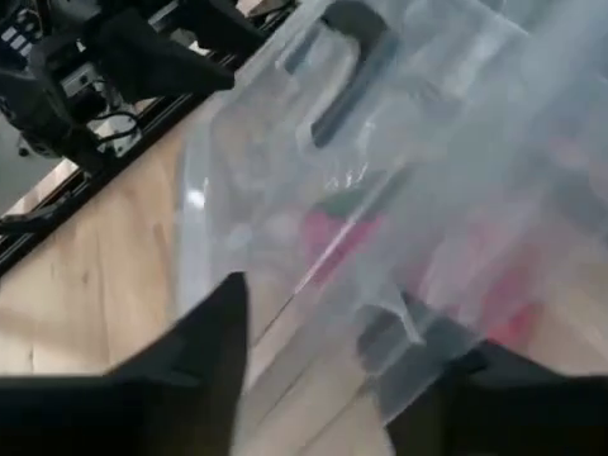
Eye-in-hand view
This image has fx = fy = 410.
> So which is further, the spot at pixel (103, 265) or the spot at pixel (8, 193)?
spot at pixel (8, 193)
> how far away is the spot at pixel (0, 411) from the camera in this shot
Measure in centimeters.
3.2
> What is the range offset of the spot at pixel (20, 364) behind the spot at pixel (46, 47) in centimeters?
25.4
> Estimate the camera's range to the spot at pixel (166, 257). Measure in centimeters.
47.1
